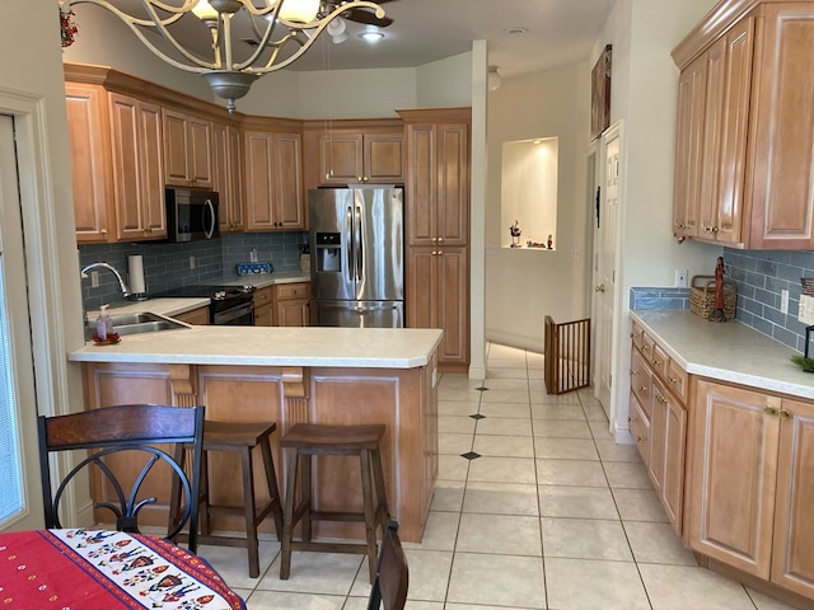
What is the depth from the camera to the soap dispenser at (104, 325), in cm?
318.8
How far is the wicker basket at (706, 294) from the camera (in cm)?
373.2
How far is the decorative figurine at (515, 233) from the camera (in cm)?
762.9
